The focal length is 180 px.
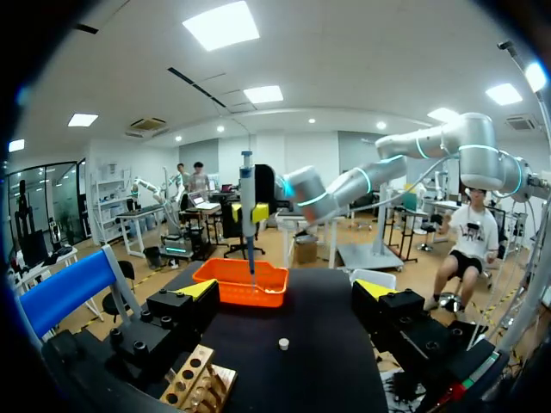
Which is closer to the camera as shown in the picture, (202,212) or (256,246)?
(202,212)

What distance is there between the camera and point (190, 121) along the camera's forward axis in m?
3.48

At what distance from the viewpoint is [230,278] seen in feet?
2.08

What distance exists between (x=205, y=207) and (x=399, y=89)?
3.54m

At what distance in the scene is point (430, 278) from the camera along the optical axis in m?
1.62

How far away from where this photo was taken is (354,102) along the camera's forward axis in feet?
9.55

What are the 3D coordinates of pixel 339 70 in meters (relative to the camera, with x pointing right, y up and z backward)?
(0.757, 1.961, -1.827)

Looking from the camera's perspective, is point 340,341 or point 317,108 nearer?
point 340,341

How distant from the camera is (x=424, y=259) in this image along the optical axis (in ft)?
7.03

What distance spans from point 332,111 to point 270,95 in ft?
4.61

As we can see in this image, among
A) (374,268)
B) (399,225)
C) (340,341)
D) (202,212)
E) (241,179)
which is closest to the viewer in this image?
(241,179)

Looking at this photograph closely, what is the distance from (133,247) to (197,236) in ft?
5.95

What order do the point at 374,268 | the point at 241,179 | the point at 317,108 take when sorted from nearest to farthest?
the point at 241,179, the point at 374,268, the point at 317,108

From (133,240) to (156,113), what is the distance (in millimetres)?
2717

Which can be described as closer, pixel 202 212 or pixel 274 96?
pixel 202 212

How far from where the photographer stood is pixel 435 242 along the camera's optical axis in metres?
2.71

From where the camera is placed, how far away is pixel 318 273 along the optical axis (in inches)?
27.37

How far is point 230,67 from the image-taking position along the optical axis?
5.543ft

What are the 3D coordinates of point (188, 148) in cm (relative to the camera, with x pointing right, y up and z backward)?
(-332.1, 231.0, -541.8)

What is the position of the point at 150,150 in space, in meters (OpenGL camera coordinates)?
(-4.034, 1.960, -4.175)

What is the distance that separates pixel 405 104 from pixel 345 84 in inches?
54.95

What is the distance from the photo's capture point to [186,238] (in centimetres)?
239.1

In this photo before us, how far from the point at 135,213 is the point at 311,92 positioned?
3.64 meters
